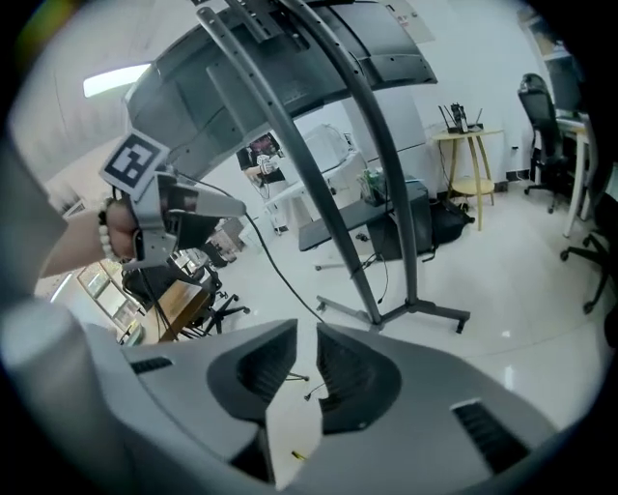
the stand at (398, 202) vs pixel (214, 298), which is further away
Pixel (214, 298)
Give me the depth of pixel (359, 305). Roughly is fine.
About 883mm
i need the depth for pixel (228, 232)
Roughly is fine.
About 3109mm
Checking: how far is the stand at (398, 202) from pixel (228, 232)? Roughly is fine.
About 3459mm
